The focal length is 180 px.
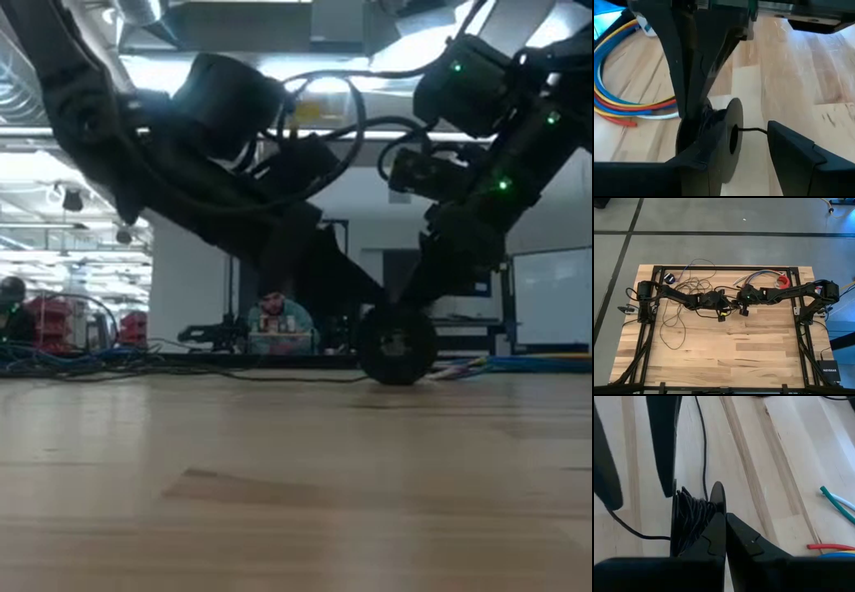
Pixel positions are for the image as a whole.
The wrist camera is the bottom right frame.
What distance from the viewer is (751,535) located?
0.076m

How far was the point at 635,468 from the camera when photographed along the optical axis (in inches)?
6.39

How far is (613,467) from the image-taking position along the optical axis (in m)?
0.091

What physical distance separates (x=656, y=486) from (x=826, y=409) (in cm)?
25.4

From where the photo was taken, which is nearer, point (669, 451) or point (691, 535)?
point (669, 451)

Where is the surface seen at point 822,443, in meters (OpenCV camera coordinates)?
(0.124, -0.065, 0.236)

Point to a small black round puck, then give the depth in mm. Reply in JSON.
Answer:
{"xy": [692, 513], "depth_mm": 121}

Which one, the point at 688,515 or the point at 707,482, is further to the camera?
the point at 707,482

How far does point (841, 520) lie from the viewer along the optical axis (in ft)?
0.675

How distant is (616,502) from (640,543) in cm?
7.2

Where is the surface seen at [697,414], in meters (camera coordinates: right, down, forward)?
(-0.031, -0.093, 0.201)

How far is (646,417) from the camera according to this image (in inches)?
7.18

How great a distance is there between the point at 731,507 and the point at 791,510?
0.217 feet

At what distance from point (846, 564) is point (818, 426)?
0.253 m

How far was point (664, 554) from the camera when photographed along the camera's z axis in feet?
0.481

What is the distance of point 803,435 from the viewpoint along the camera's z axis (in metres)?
0.232

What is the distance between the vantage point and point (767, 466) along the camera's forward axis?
0.203 m
